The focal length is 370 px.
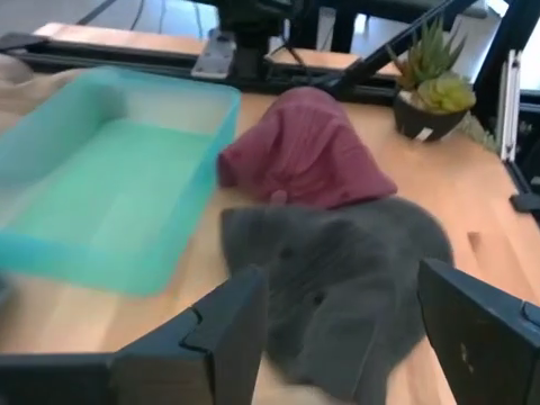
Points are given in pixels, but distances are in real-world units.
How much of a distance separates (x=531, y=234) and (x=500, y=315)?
1.303ft

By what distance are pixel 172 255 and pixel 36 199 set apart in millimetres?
172

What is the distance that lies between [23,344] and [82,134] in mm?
252

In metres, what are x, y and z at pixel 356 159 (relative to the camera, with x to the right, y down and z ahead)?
(0.093, -0.046, 0.384)

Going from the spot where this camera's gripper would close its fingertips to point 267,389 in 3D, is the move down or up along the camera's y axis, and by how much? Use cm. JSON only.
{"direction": "down", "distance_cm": 11.6}

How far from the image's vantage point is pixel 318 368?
0.243 metres

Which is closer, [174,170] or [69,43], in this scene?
[174,170]

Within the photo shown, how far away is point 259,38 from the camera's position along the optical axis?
1.714 ft

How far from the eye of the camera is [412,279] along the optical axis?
11.06 inches

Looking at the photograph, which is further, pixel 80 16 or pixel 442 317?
pixel 80 16

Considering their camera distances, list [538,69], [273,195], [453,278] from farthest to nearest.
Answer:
[538,69] > [273,195] > [453,278]

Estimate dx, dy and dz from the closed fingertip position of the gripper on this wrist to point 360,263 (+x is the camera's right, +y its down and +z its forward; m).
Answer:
(0.051, 0.028, 0.175)

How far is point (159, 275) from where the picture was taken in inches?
12.02

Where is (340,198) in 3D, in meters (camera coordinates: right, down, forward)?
(0.074, -0.004, 0.375)

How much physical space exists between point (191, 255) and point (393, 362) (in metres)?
0.198

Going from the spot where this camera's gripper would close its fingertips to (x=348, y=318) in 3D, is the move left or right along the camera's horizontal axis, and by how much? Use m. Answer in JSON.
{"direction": "right", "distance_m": 0.034}

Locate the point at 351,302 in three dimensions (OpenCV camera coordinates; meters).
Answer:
(0.060, 0.073, 0.260)

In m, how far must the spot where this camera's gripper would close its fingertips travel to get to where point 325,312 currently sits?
0.170

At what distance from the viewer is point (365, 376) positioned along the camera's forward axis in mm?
232

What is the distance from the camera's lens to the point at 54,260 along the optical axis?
29.4 centimetres

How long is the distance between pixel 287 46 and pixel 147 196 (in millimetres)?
416

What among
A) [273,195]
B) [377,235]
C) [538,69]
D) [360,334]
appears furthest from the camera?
[538,69]

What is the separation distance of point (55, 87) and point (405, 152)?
1.413ft

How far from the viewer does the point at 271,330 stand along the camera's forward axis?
28.1cm

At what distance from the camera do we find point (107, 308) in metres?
0.308

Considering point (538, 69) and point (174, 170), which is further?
point (538, 69)

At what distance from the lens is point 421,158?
0.464 m
